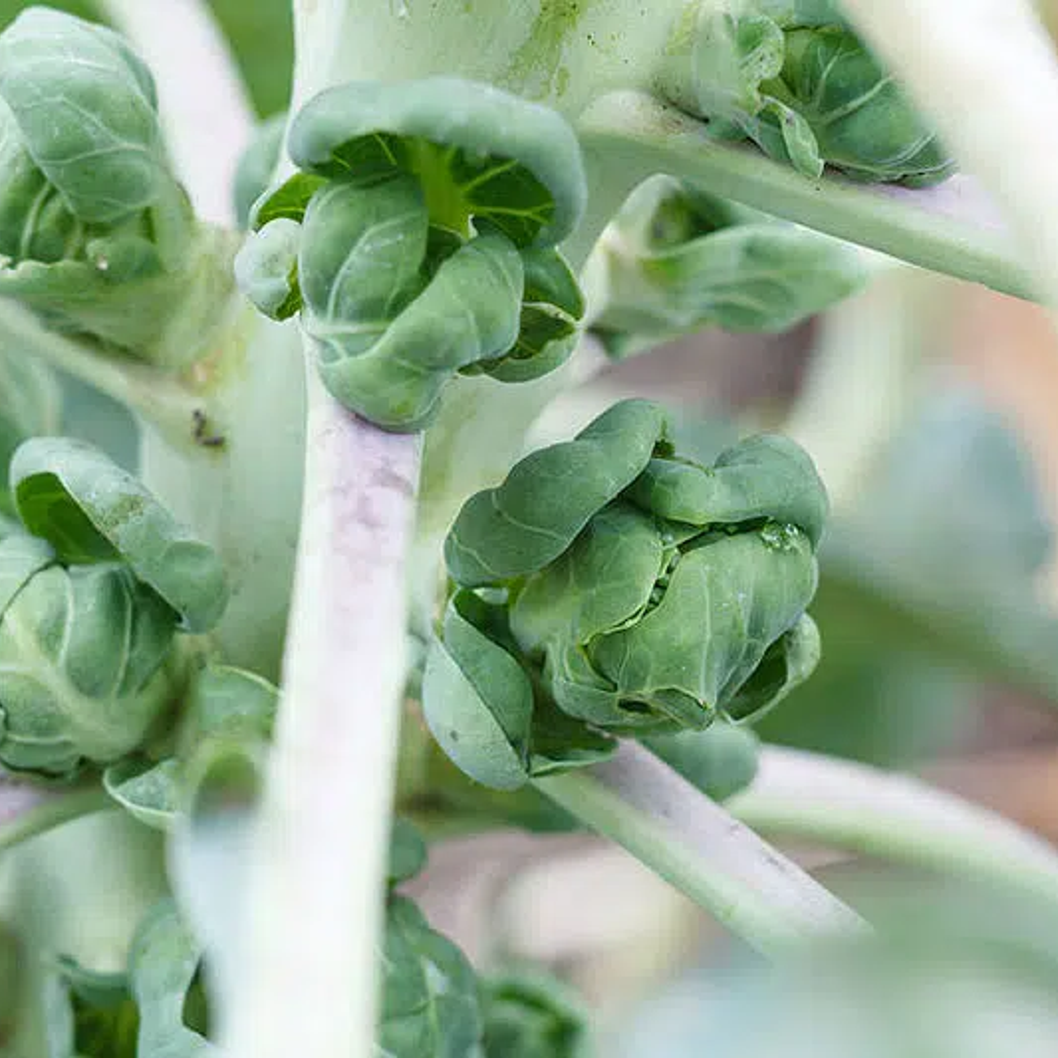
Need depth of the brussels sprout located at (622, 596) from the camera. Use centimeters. Close to 29.8 cm.
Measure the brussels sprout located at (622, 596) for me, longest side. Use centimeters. Around 4.6 cm long.
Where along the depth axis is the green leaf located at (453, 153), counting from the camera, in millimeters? I'd say 284 mm.
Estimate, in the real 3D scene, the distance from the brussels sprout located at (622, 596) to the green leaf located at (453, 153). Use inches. Best guess: 1.9 in.
